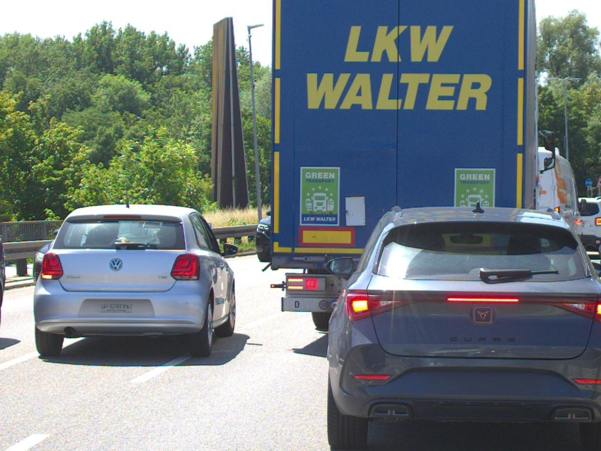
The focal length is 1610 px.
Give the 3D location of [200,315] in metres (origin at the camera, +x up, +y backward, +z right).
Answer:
(-0.83, -14.84, -0.93)

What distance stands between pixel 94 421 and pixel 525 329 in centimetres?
352

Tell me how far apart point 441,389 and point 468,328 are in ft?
1.65

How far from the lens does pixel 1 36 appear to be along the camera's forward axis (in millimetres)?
37429

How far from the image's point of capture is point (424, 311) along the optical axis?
339 inches

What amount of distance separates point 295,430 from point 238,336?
7.20 meters

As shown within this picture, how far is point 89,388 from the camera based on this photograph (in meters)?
12.7

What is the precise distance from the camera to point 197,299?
14724 millimetres

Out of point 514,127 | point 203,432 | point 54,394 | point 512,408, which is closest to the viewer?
point 512,408

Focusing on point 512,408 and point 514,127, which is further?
point 514,127

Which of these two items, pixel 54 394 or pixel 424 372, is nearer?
pixel 424 372

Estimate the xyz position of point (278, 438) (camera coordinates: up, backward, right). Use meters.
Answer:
(-1.32, -10.02, -0.14)

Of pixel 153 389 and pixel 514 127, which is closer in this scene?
pixel 153 389

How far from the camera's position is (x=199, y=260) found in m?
14.8

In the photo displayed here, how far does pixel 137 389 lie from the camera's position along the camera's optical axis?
12.6m

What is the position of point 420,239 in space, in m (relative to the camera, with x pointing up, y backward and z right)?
(-0.08, -9.10, 0.68)

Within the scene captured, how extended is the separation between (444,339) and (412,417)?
0.45 meters

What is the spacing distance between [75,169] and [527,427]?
139 ft

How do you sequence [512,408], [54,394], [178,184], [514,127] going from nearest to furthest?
[512,408], [54,394], [514,127], [178,184]

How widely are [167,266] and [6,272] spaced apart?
4.93 ft

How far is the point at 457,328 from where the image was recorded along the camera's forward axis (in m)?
8.57

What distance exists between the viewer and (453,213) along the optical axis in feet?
30.8

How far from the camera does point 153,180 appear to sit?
48.2 metres
